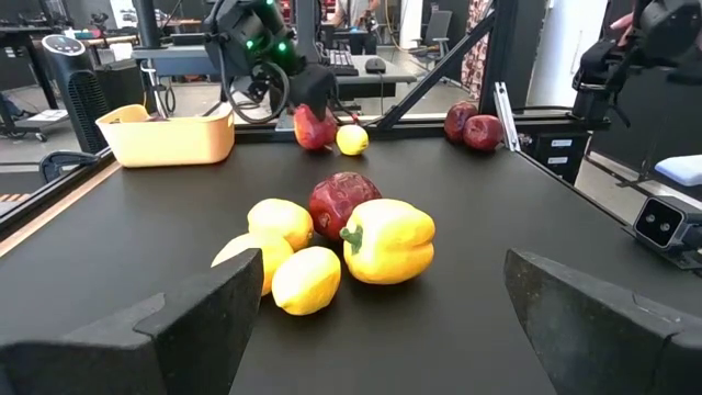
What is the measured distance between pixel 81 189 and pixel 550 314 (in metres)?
0.637

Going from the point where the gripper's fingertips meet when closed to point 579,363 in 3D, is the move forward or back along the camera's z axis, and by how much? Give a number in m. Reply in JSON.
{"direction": "back", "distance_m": 0.033}

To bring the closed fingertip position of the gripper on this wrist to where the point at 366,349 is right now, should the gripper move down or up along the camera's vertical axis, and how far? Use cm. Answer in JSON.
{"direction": "down", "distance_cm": 9.8}

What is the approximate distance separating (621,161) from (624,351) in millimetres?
3250

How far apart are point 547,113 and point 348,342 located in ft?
2.593

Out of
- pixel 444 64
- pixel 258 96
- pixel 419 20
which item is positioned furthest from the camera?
pixel 419 20

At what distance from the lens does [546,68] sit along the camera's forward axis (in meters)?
3.412

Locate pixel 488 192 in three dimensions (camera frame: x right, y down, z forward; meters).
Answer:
(0.198, -0.013, 0.521)

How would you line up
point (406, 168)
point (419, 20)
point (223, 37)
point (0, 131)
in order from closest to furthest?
point (223, 37) → point (406, 168) → point (0, 131) → point (419, 20)

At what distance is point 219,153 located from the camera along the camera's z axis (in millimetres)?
606

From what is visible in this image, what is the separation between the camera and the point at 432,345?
283 millimetres

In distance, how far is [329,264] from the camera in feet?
0.996

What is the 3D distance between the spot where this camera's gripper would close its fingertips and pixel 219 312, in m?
0.051

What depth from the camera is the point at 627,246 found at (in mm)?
401

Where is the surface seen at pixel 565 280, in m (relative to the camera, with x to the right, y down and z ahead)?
(0.049, 0.018, 0.081)

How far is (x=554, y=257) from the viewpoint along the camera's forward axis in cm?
38.4

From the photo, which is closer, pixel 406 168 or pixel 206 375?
pixel 206 375

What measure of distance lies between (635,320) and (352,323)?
0.852ft

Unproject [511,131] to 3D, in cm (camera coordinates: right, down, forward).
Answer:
(30.4, -13.5, 68.3)

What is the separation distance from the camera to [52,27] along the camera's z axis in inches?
130.64

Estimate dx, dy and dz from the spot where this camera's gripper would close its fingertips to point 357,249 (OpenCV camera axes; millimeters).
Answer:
(-8, 23, 203)

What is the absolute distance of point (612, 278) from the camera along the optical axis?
0.352 meters

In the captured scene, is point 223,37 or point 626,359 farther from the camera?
point 223,37

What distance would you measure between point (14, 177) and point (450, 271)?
3261mm

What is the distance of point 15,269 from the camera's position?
36.4 cm

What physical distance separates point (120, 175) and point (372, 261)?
1.609 ft

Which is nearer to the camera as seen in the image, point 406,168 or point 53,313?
point 53,313
